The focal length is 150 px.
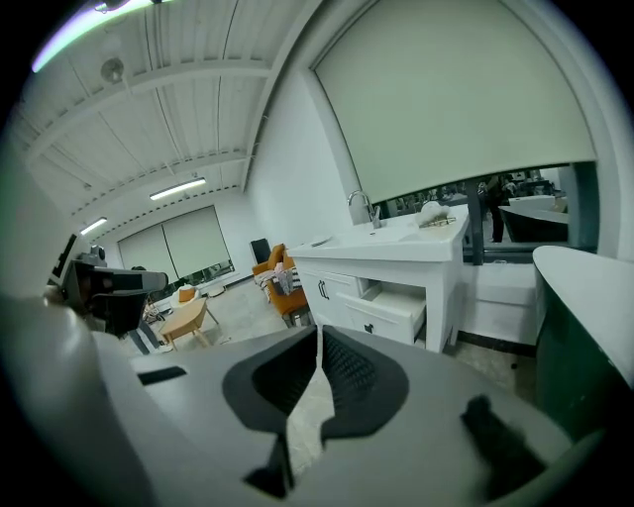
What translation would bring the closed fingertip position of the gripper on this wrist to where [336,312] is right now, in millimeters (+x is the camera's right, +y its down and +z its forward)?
(109, 309, 777)

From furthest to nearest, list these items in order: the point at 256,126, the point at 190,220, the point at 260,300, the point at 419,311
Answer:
the point at 190,220 > the point at 260,300 > the point at 256,126 > the point at 419,311

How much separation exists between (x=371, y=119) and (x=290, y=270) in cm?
150.4

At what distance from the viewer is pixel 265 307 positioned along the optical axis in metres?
2.193

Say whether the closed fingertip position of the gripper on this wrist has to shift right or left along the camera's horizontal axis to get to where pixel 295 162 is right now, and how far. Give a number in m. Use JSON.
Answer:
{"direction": "left", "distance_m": 0.268}

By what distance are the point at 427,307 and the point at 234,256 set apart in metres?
4.954

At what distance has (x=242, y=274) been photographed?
4443 mm

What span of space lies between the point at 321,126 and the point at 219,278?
15.393 ft

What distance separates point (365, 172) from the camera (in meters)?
1.107

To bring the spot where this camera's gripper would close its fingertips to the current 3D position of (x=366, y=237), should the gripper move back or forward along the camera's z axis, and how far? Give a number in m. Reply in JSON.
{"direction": "forward", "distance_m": 0.707}

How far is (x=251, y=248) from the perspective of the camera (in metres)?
3.832

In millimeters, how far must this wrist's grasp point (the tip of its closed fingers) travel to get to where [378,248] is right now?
378

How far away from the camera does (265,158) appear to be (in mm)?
2237

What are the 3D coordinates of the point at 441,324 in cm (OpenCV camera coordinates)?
(36.9, 21.5, 35.6)

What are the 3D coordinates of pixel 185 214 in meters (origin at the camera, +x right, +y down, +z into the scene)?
(-4.146, -1.220, 3.644)

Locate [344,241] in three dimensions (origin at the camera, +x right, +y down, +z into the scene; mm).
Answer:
(149, -77, 900)

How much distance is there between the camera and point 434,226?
55.7 cm

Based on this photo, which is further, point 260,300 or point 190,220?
point 190,220

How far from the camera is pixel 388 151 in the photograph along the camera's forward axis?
2.869ft

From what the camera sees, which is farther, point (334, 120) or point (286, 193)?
point (286, 193)

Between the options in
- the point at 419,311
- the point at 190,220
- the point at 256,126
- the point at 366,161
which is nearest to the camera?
the point at 419,311

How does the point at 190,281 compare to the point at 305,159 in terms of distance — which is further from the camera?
the point at 190,281

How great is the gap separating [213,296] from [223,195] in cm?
309.3

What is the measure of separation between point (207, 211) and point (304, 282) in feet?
15.422

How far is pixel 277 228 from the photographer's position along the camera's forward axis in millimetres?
2816

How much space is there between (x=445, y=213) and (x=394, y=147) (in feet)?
2.110

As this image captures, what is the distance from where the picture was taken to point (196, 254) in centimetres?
386.3
